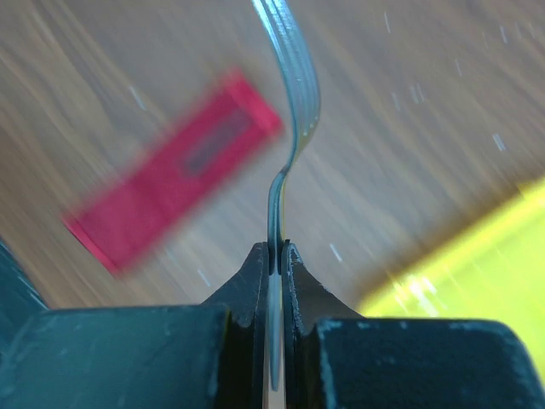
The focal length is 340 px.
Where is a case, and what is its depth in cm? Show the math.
Location: (170, 188)
Endpoints: (89, 249), (264, 99)
Apparent size = √((264 - 89)² + (249 - 99)²) = 230 px
Actual size ≈ 24.9 cm
Distance from the camera = focal length · actual size / apparent size = 340 · 24.9 / 230 = 36.8 cm
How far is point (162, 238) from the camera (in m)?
0.359
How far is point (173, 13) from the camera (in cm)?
37.3
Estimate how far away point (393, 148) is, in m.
0.340
